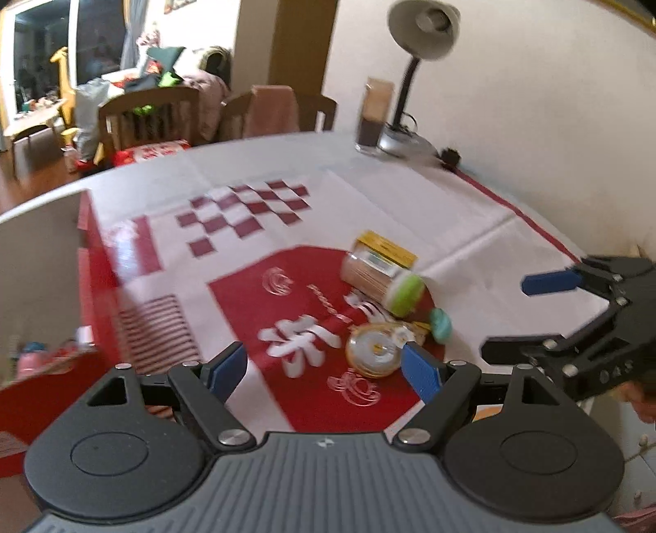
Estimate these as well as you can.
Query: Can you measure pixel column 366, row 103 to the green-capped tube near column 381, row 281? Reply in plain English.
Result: Between pixel column 366, row 103 and the green-capped tube near column 381, row 281, the distance is 47.7 cm.
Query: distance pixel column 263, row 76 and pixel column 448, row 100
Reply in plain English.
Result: The estimated distance from pixel column 448, row 100 to pixel column 263, row 76 is 163.6 cm.
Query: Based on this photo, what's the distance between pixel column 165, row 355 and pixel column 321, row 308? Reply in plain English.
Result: A straight line from pixel column 165, row 355 to pixel column 321, row 308 would be 15.8 cm long.
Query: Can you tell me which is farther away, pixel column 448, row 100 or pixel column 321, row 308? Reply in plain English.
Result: In terms of distance to the camera, between pixel column 448, row 100 and pixel column 321, row 308 the larger belongs to pixel column 448, row 100.
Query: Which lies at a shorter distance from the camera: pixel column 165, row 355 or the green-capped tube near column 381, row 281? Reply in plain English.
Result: For pixel column 165, row 355 versus the green-capped tube near column 381, row 281, closer to the camera is pixel column 165, row 355.
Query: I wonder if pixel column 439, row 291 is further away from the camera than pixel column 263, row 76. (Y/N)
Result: N.
